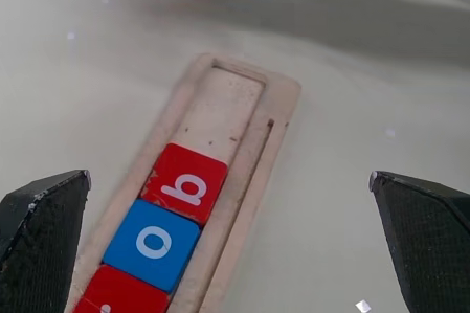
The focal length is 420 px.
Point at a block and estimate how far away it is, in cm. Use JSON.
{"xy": [153, 243], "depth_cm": 16.7}
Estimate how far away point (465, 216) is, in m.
0.071
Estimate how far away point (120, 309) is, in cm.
15.4
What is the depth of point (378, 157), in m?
0.205
